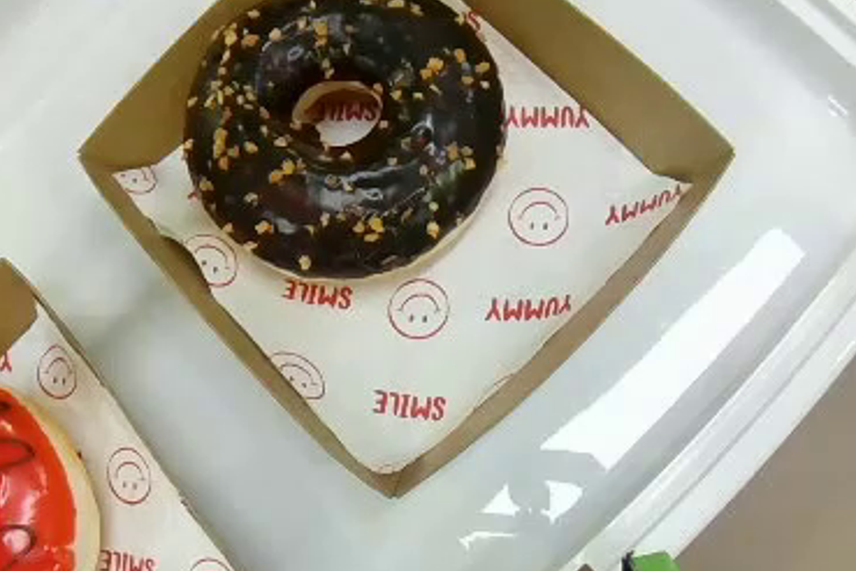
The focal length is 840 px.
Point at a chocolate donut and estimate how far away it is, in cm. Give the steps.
Location: (358, 207)
Edges: (186, 125), (502, 125)
Span in pixels = 502 - 186 = 316 px
Real span ≈ 8.9 cm
Distance from the camera = focal length * real span / span in pixels = 840 * 8.9 / 316 = 23.7 cm
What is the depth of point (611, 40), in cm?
21.4
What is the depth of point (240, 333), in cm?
23.8
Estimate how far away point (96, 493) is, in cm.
26.0
